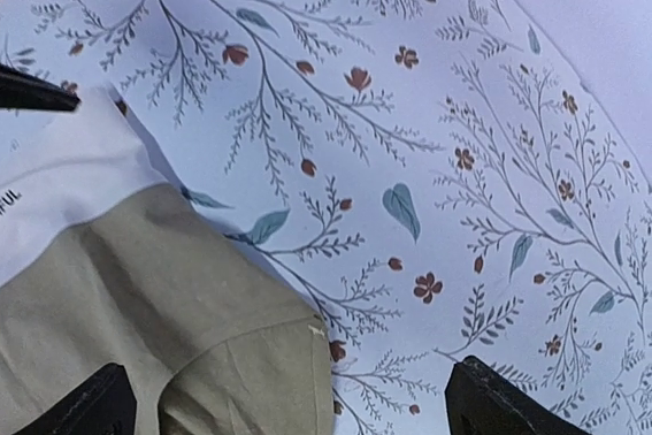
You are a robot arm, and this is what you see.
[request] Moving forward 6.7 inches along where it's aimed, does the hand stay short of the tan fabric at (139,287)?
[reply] Nope.
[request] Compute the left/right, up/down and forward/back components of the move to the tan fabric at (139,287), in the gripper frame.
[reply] 7.4 centimeters left / 3.6 centimeters down / 8.2 centimeters forward.
